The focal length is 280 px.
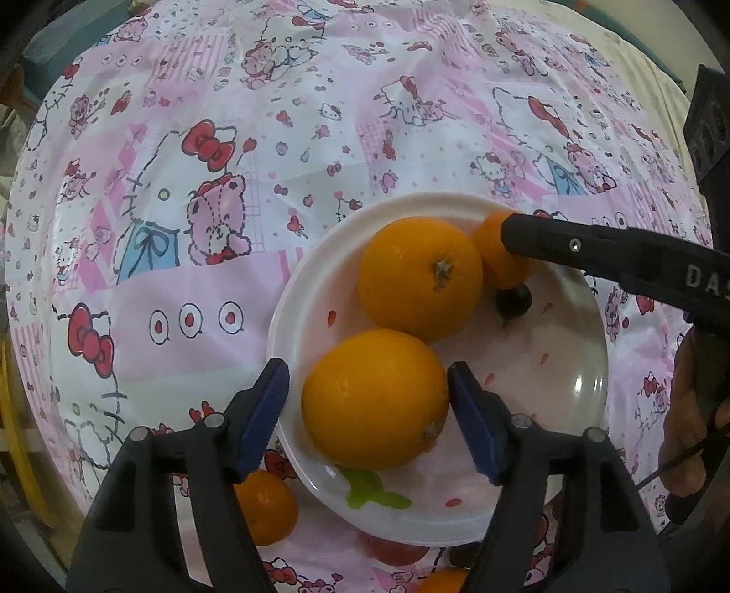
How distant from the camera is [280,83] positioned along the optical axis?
0.18 m

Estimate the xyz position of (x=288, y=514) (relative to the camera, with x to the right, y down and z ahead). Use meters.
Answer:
(-0.038, 0.106, 0.100)

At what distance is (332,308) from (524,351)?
12.2 centimetres

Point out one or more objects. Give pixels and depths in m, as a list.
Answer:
- big orange [420, 278]: 0.114 m
- small dark fruit [513, 300]: 0.153 m
- cartoon-cat cloth [183, 282]: 0.134 m
- white plate [292, 319]: 0.133 m

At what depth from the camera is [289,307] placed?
0.13 metres

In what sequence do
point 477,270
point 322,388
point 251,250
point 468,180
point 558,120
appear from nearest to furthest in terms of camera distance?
point 322,388 → point 477,270 → point 251,250 → point 468,180 → point 558,120

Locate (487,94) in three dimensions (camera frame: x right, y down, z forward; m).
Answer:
(0.122, -0.201, 0.214)

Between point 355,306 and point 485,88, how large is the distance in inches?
10.42

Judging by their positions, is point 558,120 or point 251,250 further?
point 558,120

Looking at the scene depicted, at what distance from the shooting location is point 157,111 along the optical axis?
0.17m

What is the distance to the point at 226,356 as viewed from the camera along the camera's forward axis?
0.13 metres

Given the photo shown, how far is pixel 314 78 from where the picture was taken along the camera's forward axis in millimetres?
179

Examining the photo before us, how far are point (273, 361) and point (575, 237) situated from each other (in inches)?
5.19

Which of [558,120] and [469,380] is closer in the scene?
[469,380]

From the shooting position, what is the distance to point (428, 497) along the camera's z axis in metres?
0.12

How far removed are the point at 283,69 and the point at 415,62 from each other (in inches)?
5.01

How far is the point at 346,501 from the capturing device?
0.10 m

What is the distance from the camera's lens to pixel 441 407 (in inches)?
3.91
